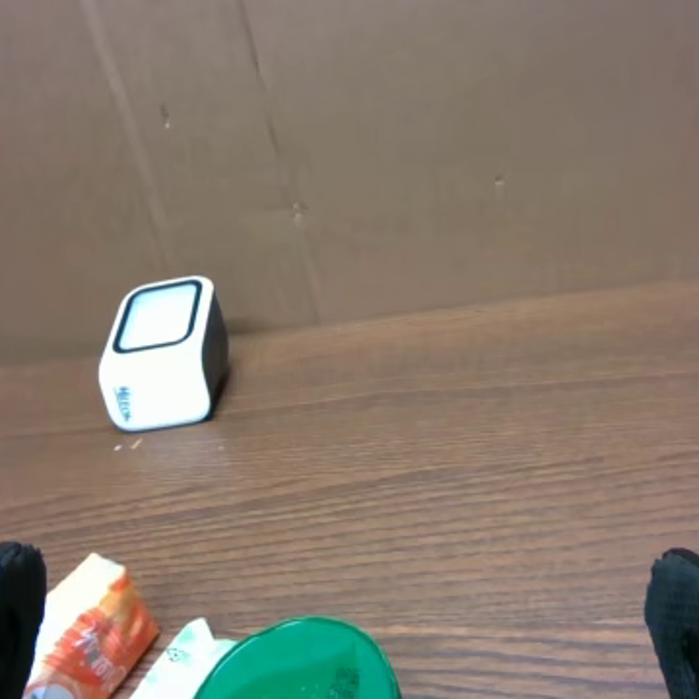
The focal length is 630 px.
Gripper-to-orange packet seen at 98,628 alignment offset, please.

Left 11.7 cm and down 16.7 cm

How much further along its pointing direction must the tool tip go to reach the level of the orange packet seen at 98,628?

13.7 cm

